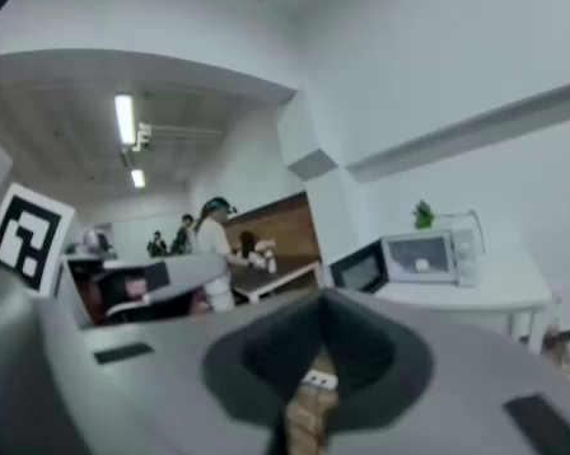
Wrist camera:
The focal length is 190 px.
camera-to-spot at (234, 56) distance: 37.3 inches
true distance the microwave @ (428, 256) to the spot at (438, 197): 17.8 inches
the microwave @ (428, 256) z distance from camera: 28.2 inches
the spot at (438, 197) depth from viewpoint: 35.6 inches
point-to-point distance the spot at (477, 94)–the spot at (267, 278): 74.4 inches
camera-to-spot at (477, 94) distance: 18.6 inches
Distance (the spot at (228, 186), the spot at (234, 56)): 93.4 inches
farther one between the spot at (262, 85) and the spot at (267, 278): the spot at (267, 278)
